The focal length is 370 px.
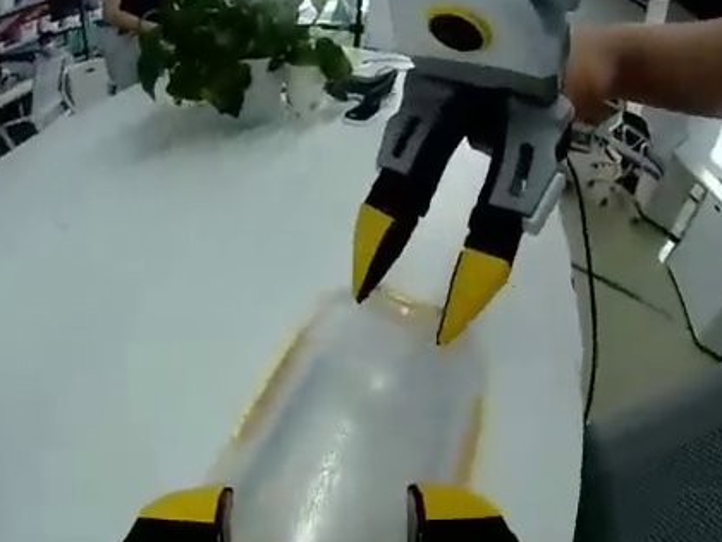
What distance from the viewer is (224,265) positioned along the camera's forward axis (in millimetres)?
328

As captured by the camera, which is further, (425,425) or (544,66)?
(425,425)

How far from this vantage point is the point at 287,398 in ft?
0.780

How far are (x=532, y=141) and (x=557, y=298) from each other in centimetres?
26.6

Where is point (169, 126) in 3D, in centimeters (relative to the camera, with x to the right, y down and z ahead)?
(-36.3, -29.3, 60.2)

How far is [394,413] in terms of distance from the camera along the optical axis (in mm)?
240

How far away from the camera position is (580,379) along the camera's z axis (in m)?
0.284

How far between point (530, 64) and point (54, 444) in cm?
36.4

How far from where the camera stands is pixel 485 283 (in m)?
0.160

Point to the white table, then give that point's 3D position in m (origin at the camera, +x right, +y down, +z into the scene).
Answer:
(55, 314), at (-0.289, 0.031, 0.256)

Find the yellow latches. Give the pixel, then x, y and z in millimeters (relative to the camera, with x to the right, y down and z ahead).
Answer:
(258, 400), at (-70, 88, 233)

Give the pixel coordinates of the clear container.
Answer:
(356, 451)

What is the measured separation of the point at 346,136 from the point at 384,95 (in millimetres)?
238

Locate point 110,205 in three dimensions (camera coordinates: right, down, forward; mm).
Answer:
(-322, -96, 391)

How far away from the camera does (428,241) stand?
1.303ft

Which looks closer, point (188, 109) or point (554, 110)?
point (554, 110)

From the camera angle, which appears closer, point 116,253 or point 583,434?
point 583,434

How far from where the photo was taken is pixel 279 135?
57.4 centimetres

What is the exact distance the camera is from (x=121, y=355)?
23.9 cm

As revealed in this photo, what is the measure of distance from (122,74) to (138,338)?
152.1cm
